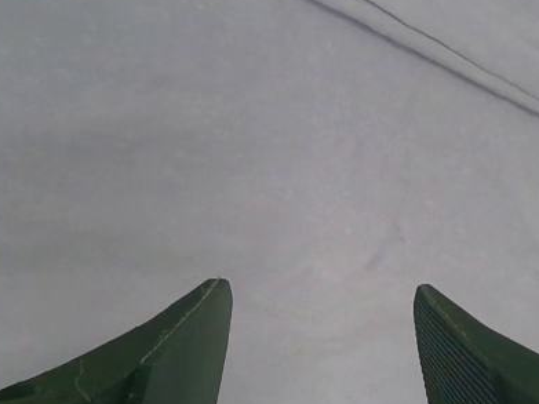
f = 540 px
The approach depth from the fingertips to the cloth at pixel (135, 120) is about 4 in.
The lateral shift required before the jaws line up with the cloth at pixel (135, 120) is 3 in left.
